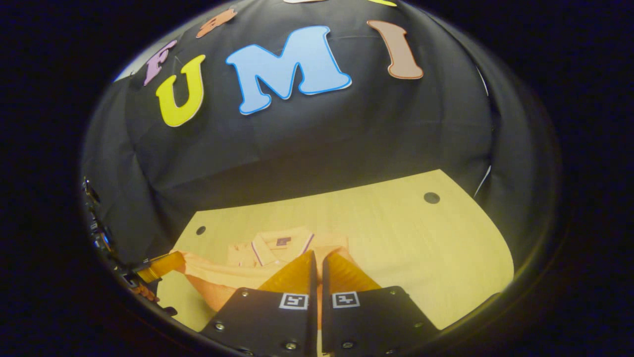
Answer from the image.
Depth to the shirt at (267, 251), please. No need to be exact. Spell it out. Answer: fourteen inches
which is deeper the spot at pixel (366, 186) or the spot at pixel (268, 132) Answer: the spot at pixel (366, 186)
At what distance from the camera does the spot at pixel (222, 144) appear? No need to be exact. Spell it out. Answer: eighteen inches
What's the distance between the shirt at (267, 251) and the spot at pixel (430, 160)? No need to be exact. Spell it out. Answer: twenty-four inches
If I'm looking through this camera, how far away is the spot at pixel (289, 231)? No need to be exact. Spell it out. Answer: sixteen inches
